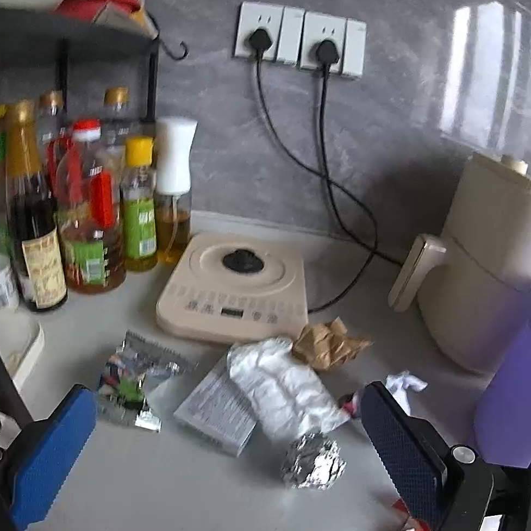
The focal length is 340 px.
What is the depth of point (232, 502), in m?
0.223
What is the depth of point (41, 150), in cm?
37.2
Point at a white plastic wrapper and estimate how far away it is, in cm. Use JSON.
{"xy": [281, 390], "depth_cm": 28.1}
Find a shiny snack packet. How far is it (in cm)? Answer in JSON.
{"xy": [132, 380], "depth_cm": 26.1}
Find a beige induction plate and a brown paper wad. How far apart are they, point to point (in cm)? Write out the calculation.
Beige induction plate: pixel (238, 287), depth ≈ 41.4 cm
Brown paper wad: pixel (328, 344), depth ≈ 30.1 cm
Difference in the image plane ≈ 9.8 cm
Depth difference = 41.4 − 30.1 = 11.3 cm
Straight-line distance = √(difference in the image plane² + depth difference²) = √(9.8² + 11.3²) = 15.0 cm
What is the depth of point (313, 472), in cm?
21.5
